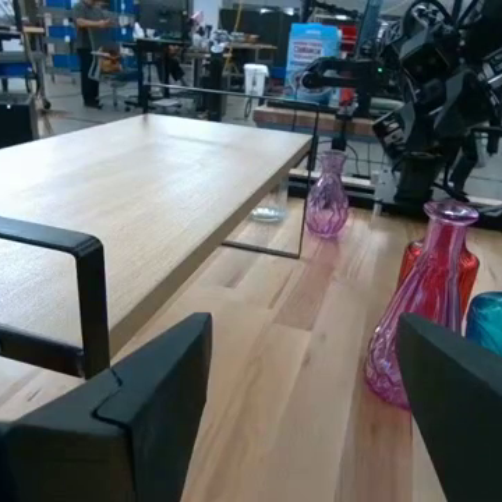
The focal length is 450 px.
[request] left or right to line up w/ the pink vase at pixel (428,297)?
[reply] right
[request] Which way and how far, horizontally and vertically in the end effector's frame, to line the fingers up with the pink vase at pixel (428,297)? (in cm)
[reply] 9.5 centimeters right and 7.3 centimeters down
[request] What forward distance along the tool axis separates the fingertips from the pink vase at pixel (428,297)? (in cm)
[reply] 17.5 centimeters
